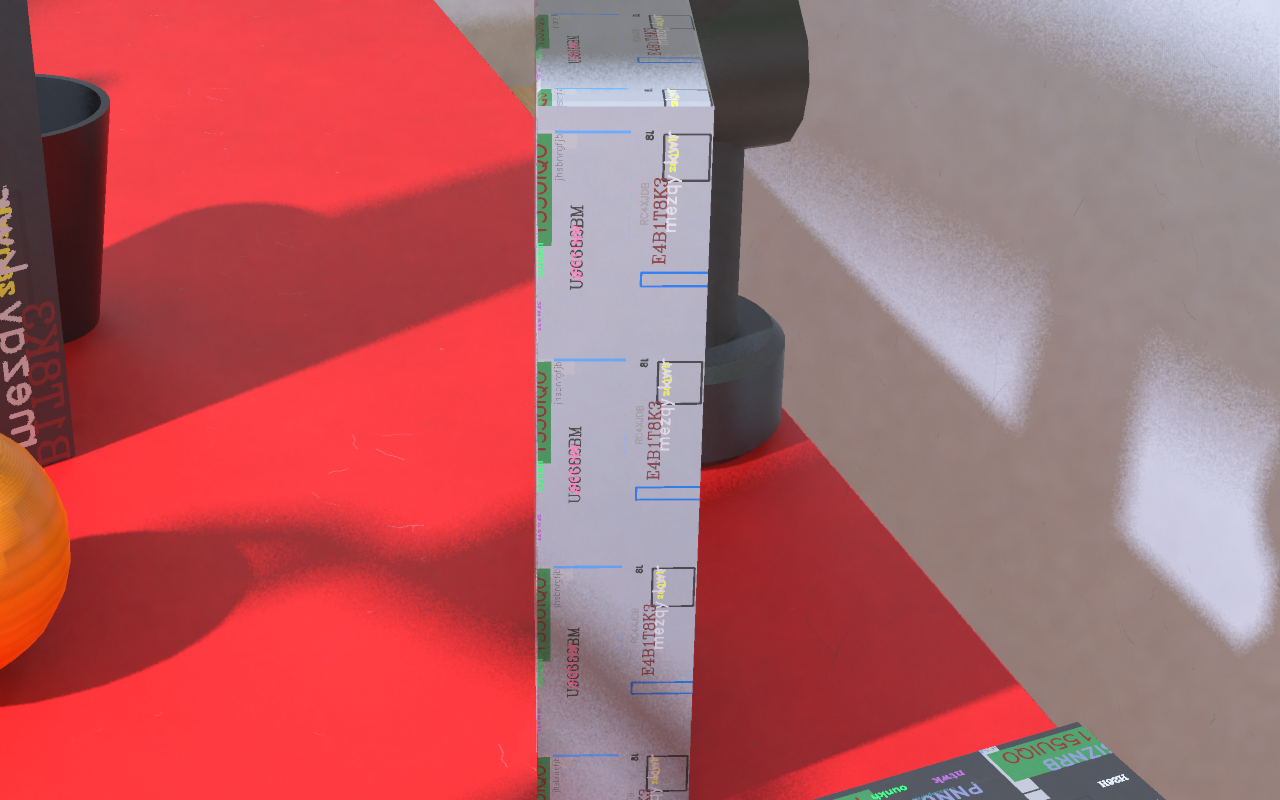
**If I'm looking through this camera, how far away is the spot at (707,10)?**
The depth is 0.643 meters.

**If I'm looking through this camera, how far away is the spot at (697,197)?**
The depth is 0.467 meters.

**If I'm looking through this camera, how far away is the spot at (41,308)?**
The depth is 0.666 meters.

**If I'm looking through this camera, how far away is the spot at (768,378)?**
The depth is 0.694 meters.

